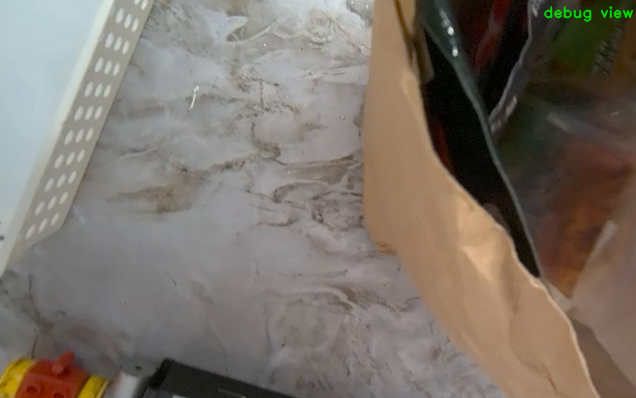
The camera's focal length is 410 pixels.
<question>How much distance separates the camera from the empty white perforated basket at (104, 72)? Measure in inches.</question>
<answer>11.6</answer>
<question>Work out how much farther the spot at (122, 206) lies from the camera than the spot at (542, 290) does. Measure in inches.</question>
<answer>11.0</answer>
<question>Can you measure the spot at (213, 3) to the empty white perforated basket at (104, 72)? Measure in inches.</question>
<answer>3.4</answer>
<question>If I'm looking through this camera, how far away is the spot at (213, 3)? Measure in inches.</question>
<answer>12.9</answer>
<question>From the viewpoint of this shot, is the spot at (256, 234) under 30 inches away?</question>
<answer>yes</answer>
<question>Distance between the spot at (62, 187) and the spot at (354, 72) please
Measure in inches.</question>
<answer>8.4</answer>
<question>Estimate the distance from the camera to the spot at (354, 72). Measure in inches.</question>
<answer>13.3</answer>
